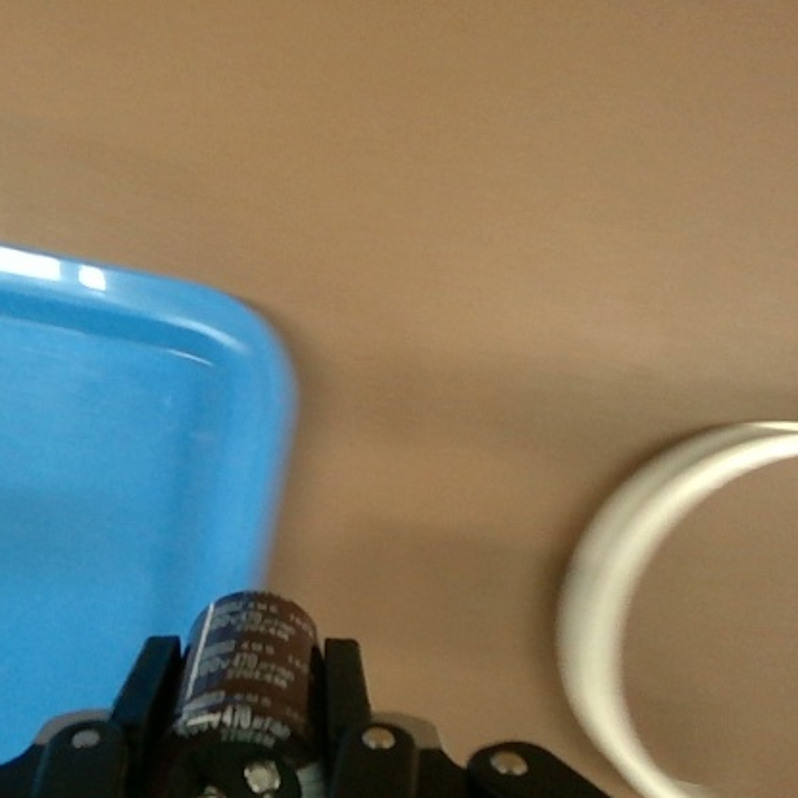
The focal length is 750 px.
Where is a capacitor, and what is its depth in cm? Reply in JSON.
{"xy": [237, 793], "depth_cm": 11.9}
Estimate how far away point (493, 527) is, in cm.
28.7
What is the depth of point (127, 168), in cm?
26.0
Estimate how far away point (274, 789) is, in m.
0.118
